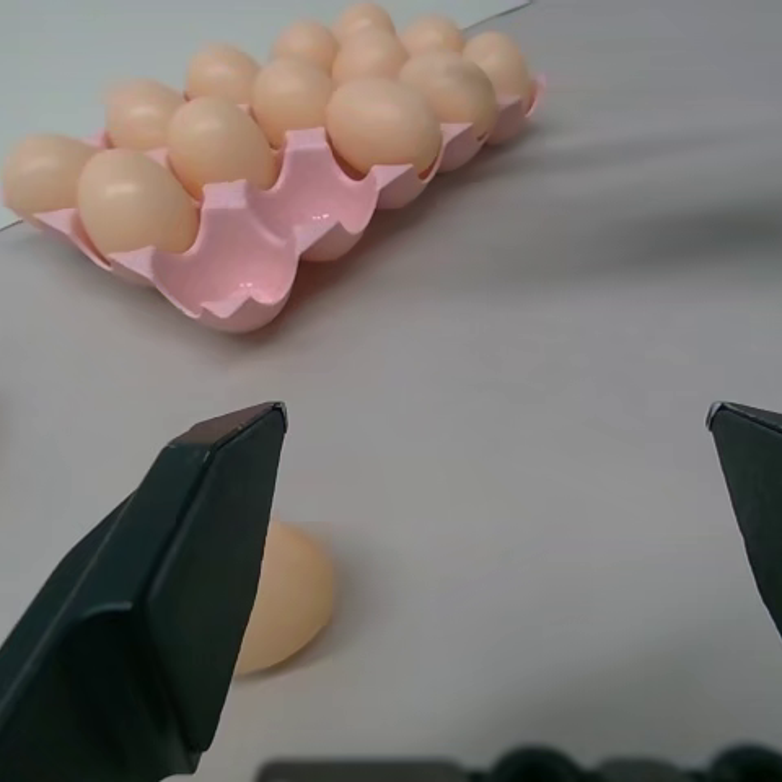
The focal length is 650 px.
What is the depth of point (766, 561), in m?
0.089
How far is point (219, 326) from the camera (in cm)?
22.2
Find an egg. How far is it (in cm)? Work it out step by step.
Pixel: (134, 207)
Opposite edges: (77, 202), (191, 199)
Apparent span = sqrt((191 - 77)^2 + (202 - 199)^2) = 114 px
Physical span: about 3.9 cm
Distance from the camera = focal length * physical span / apparent span = 650 * 3.9 / 114 = 22.2 cm
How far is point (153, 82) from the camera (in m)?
0.281
